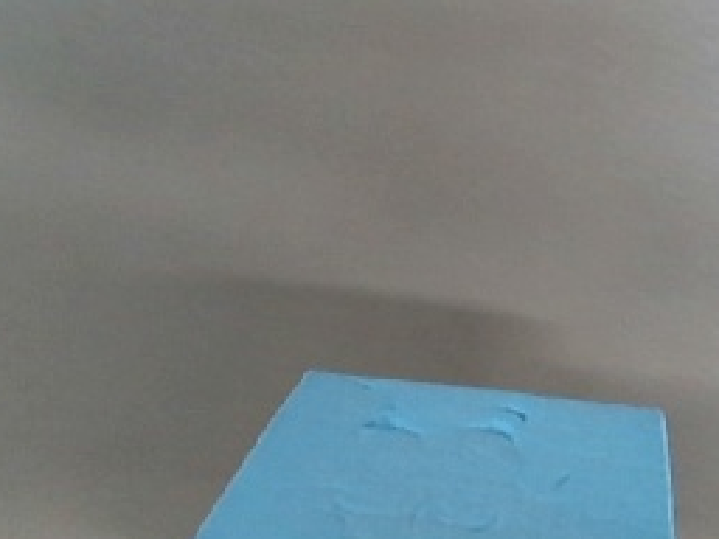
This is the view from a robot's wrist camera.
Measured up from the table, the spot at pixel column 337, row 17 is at 0 cm.
